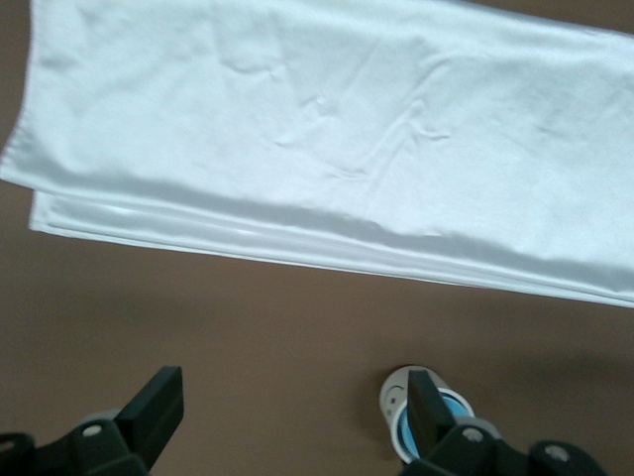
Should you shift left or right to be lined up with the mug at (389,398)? Right
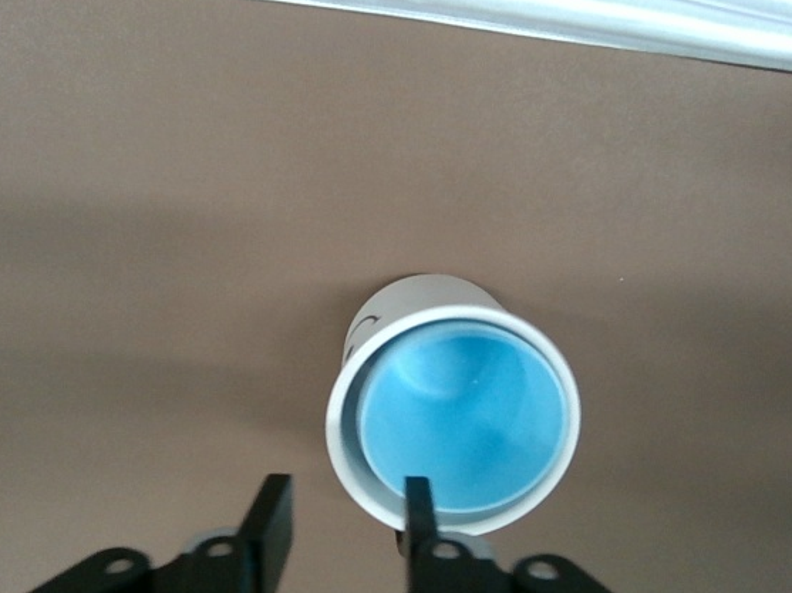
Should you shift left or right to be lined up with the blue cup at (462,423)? Right
